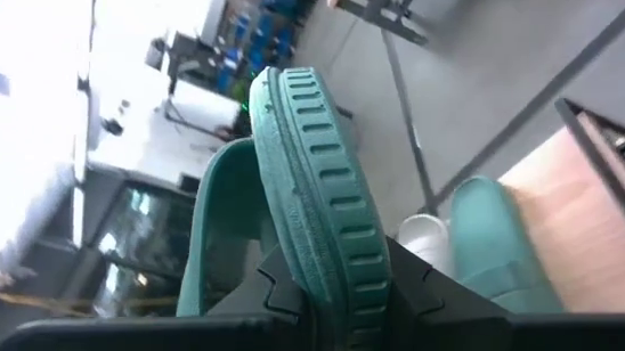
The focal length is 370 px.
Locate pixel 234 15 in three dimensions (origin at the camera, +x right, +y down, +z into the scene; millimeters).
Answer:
(-1040, -2131, 4888)

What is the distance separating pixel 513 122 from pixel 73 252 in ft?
16.003

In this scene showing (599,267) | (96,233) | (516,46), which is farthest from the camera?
(96,233)

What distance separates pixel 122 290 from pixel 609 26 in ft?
16.547

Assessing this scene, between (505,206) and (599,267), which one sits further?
(505,206)

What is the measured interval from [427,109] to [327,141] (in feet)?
8.972

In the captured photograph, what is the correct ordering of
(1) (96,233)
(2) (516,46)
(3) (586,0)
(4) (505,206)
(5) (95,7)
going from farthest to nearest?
1. (1) (96,233)
2. (5) (95,7)
3. (2) (516,46)
4. (3) (586,0)
5. (4) (505,206)

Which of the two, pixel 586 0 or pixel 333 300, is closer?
pixel 333 300

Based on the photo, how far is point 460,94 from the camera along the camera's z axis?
2345 mm

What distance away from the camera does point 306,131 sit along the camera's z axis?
7.7 cm

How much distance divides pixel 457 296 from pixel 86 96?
346.9 cm

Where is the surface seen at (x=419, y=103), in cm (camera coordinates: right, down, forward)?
(79.5, -54.2, 278.3)

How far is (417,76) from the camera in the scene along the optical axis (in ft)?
9.562

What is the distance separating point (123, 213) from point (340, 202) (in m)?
5.335

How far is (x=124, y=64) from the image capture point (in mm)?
4554

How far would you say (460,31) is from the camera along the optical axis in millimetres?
2553

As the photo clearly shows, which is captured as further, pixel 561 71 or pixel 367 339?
pixel 561 71

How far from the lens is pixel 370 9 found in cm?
287.0

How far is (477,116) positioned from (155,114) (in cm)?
395.6

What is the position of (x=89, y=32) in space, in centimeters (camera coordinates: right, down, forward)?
(-157.5, -101.1, 256.6)

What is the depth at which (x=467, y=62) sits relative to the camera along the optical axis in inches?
93.68

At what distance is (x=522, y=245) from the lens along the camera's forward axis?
1.192 ft

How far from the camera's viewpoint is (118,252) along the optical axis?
15.219 feet
